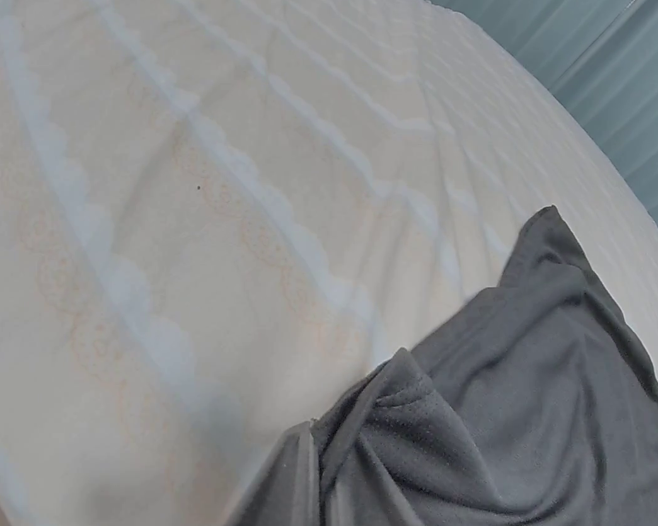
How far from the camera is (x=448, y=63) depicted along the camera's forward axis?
44.9 centimetres

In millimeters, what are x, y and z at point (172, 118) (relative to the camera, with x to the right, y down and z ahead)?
(-83, -78, 155)

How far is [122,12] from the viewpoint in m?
0.183

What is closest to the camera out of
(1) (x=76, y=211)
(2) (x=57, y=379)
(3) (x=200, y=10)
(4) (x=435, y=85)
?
(2) (x=57, y=379)

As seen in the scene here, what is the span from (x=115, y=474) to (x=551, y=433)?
0.683 ft

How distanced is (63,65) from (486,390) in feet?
0.968

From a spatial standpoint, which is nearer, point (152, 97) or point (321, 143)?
point (152, 97)

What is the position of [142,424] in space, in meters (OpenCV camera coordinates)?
(-0.061, 0.053, 0.091)

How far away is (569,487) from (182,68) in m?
0.342

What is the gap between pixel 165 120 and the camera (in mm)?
152

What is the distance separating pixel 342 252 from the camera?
0.160m

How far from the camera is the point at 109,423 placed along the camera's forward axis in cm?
8.7

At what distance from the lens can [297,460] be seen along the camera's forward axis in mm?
72

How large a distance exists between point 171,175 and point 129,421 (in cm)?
10.4

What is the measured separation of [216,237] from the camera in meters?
0.135

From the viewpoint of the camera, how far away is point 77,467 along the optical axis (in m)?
0.077

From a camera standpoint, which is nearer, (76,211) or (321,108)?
(76,211)

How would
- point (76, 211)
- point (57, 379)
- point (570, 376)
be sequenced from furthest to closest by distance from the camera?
point (570, 376) > point (76, 211) > point (57, 379)

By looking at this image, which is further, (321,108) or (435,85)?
(435,85)

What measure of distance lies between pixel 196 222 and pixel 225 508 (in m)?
0.110

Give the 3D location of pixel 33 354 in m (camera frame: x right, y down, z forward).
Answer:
(-0.100, 0.031, 0.085)

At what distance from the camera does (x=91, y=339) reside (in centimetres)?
9.5

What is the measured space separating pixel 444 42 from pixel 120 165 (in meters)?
0.633
